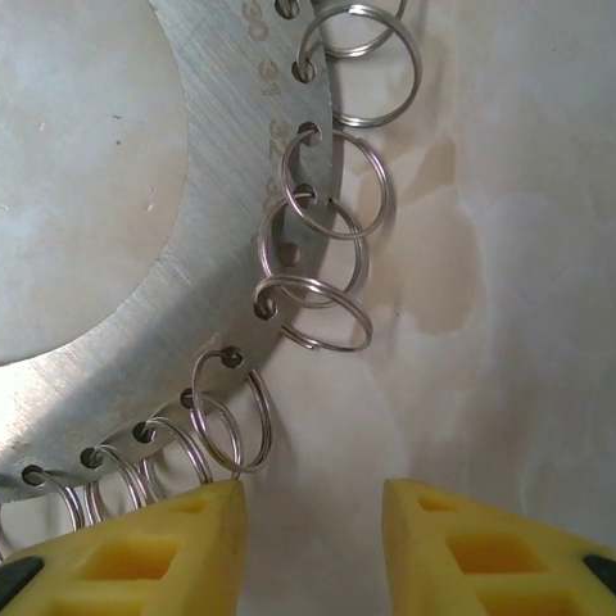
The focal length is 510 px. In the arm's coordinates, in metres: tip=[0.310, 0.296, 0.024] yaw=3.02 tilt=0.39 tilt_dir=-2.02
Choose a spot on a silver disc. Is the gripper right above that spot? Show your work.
Silver disc: pixel (94, 141)
Going straight down, the gripper lands at: (305, 473)
Offset right in the image ≈ -0.040 m
Offset up in the image ≈ 0.068 m
Image right, in the arm's axes = (cos(yaw), sin(yaw)) = (cos(3.02), sin(3.02)) = (-0.993, 0.121)
Image up, in the arm's axes = (-sin(yaw), cos(yaw)) = (-0.121, -0.993)
Move = offset right · image right + offset up · image up = -0.040 · (-0.993, 0.121) + 0.068 · (-0.121, -0.993) = (0.031, -0.072) m
Goal = tip + move = (0.310, 0.296) + (0.031, -0.072) = (0.341, 0.224) m
Length of the move = √(0.031² + (-0.072)²) = 0.078 m
Lined up (within 0.02 m)? 0.078 ≥ 0.02, so no
